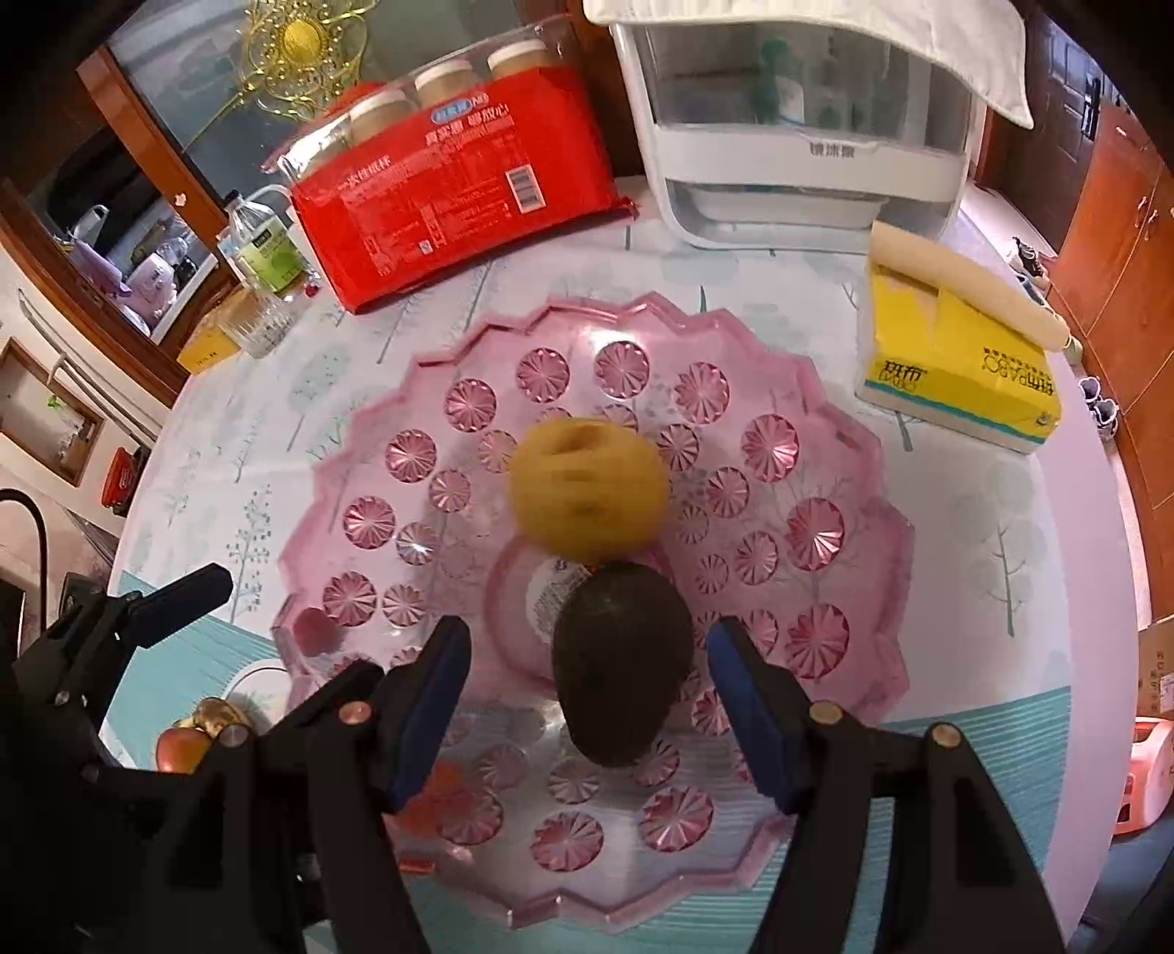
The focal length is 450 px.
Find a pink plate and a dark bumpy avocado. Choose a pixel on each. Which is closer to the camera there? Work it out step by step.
Pink plate: at (784, 534), depth ≈ 17.7 cm
Dark bumpy avocado: at (625, 627), depth ≈ 15.4 cm
Comparison: 15.4 < 17.7
Closer to the camera: dark bumpy avocado
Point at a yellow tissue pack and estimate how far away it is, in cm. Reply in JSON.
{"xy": [935, 359], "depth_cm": 17.3}
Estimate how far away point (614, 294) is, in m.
0.309
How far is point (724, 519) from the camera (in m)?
0.202
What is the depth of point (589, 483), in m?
0.173
